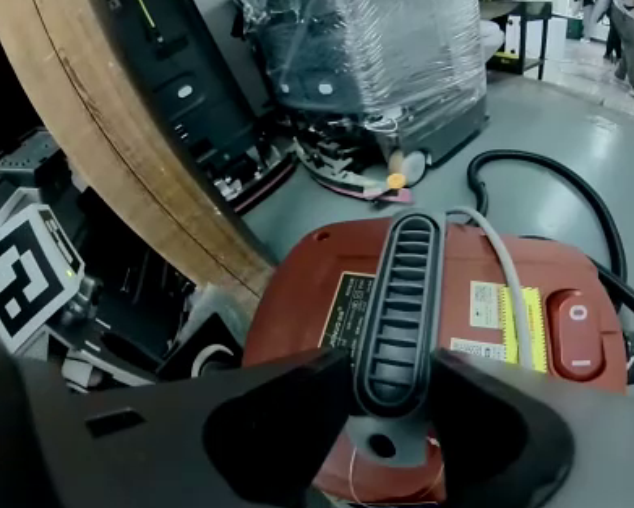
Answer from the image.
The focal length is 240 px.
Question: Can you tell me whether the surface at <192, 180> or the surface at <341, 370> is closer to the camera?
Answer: the surface at <341, 370>

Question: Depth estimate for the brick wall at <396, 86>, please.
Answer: brick wall not found

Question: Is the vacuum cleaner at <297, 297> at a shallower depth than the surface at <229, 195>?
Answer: yes

